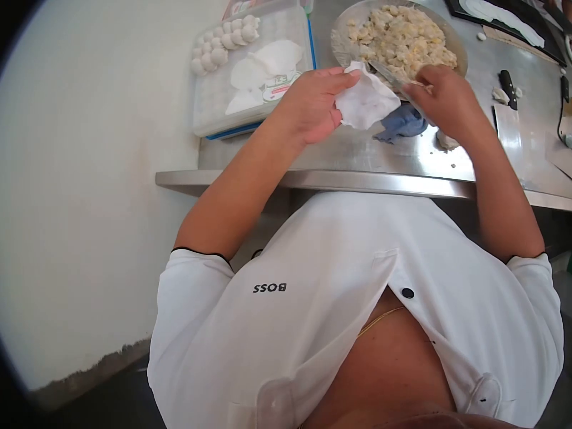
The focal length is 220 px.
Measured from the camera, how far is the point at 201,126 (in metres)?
0.46

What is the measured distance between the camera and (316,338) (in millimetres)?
137

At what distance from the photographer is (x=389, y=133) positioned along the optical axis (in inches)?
15.78

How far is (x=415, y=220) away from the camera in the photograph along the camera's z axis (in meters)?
0.23

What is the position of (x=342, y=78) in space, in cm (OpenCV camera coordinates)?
(6.2, -15.7, 21.3)

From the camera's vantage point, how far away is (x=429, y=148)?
1.260 feet

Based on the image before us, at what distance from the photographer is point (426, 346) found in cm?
11.7

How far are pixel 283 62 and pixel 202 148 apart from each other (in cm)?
32.9

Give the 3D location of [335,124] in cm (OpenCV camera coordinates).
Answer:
(6.4, -12.1, 27.1)

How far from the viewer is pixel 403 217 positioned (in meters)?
0.23

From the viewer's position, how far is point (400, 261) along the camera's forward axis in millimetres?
176

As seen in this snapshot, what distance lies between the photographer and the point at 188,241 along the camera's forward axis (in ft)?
0.94

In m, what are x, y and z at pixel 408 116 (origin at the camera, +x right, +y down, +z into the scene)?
(0.256, -0.210, 0.379)
